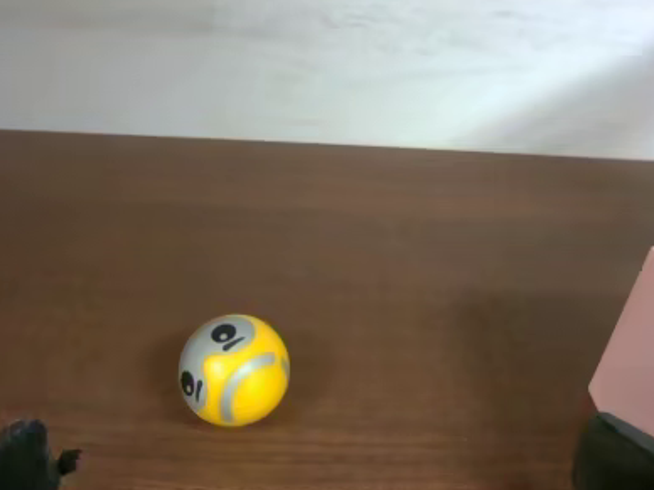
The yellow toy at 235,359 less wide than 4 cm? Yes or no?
no

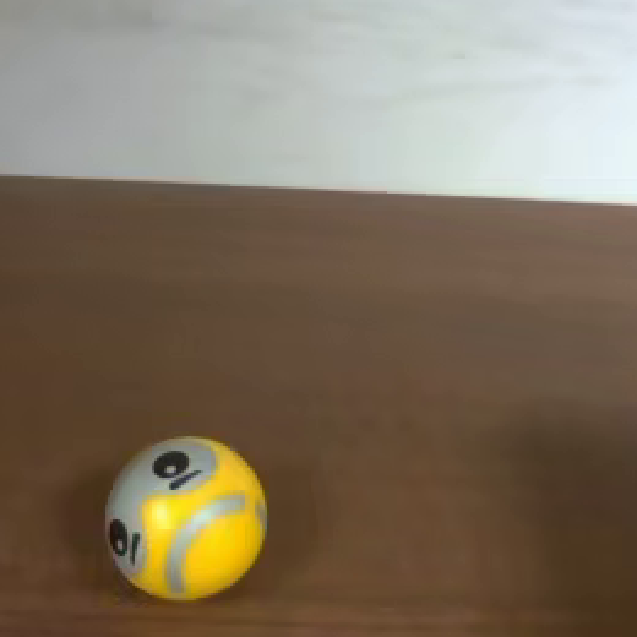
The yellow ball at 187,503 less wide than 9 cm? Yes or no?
yes

